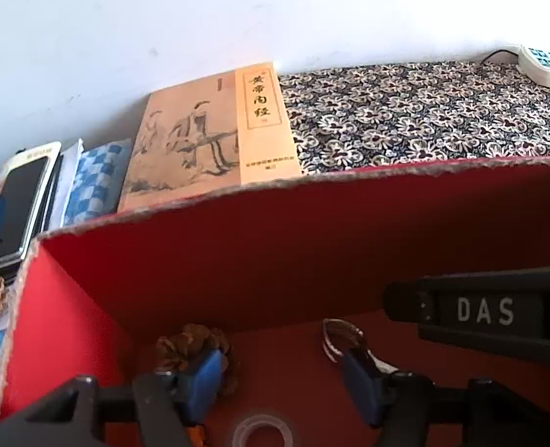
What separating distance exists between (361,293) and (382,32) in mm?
407

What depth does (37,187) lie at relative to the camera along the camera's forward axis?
0.378m

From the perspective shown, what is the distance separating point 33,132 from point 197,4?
1.038 ft

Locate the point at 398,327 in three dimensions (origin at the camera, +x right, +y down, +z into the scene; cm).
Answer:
(8.2, 6.7, 22.5)

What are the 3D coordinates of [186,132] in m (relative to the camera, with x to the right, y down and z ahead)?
(-0.098, -0.102, 0.393)

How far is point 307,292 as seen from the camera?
0.207 m

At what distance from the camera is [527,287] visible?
0.056 metres

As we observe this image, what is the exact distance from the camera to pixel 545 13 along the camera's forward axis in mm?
405

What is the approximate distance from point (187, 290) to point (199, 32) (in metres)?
0.379

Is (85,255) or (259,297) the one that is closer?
(85,255)

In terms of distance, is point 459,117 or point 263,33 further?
point 263,33

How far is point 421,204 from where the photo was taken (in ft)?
0.528

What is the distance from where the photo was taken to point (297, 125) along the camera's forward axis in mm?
394

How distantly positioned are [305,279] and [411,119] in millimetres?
272

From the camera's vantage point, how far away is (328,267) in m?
0.191

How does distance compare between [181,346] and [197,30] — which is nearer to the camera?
[181,346]

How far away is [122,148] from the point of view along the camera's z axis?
44.7 cm

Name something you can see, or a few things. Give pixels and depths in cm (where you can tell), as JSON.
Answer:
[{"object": "dark floral cloth", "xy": [445, 112], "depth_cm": 38.6}, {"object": "dark-screened phone", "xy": [21, 205], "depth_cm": 36.1}, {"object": "white wall", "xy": [175, 13], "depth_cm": 40.5}, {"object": "silver metal clip", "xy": [340, 333], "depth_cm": 22.0}, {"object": "tan illustrated book", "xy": [215, 136], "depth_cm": 37.7}, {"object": "brown pine cone", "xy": [195, 345]}]
